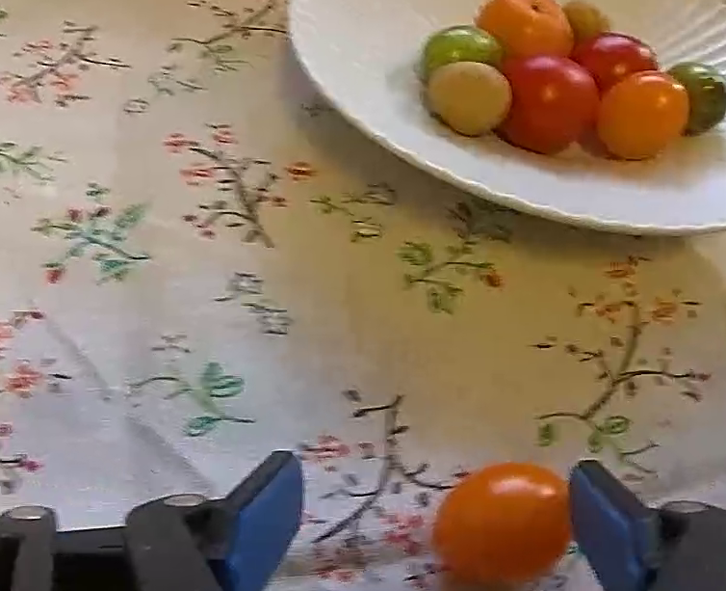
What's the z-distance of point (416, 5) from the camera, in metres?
0.289

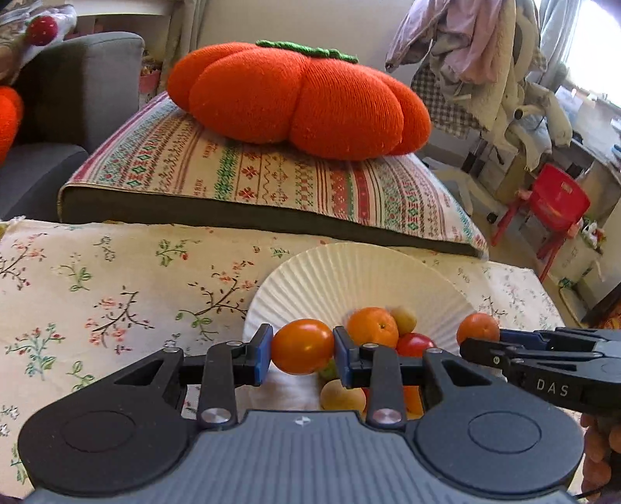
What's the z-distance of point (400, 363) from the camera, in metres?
0.094

